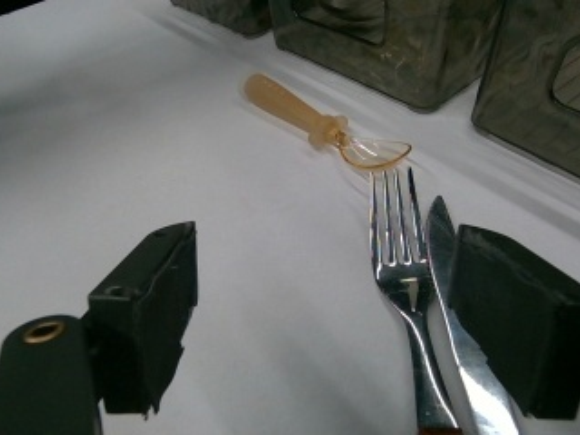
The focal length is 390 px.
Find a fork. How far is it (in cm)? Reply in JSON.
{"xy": [401, 267], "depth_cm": 16.4}
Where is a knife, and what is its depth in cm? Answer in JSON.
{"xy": [488, 399], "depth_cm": 12.5}
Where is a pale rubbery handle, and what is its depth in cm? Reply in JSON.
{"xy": [267, 95], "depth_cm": 24.6}
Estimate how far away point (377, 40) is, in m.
0.224
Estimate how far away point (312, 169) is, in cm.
21.2
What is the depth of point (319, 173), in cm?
21.0
